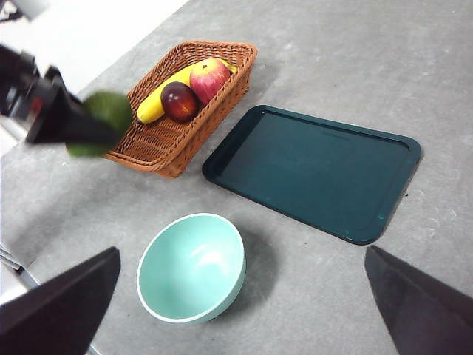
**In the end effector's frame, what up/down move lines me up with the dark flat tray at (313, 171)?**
Shift 81 mm down.

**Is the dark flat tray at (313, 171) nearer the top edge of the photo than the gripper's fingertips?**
Yes.

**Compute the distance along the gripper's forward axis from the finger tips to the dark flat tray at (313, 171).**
309 mm or so.

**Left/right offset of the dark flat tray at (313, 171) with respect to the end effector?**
Should be 94 mm right.

